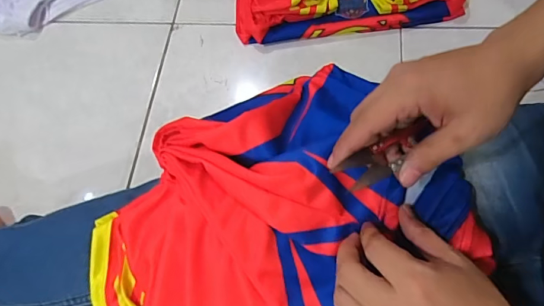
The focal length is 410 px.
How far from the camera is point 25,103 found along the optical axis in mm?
701

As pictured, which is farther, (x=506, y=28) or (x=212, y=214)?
(x=212, y=214)

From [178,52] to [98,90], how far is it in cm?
15.1

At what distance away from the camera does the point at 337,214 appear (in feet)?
1.120

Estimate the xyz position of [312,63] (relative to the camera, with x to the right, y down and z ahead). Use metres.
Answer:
(0.069, -0.152, 0.676)

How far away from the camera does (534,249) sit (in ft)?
1.148

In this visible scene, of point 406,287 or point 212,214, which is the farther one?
point 212,214

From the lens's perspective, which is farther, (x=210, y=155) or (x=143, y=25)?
(x=143, y=25)

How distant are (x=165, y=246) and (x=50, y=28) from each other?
56.9 centimetres

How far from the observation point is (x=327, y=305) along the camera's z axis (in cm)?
33.6

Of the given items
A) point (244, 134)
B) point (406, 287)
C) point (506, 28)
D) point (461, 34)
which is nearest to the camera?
point (406, 287)

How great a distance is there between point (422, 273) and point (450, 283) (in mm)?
18

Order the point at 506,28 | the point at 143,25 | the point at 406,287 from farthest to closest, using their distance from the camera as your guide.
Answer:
the point at 143,25 > the point at 506,28 > the point at 406,287

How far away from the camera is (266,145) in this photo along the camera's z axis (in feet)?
1.179

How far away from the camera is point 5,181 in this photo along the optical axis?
0.651 m

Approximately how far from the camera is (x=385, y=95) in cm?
26.6

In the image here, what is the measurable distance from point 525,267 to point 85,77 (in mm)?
699

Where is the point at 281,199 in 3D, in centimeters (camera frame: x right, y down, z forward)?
(0.9, 3.8, 34.5)

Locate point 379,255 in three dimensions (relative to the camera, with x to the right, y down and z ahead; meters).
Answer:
(0.075, 0.070, 0.281)

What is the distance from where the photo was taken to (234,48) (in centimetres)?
68.7

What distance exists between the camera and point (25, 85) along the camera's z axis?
719mm

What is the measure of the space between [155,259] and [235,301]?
82mm

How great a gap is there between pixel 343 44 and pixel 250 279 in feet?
1.459
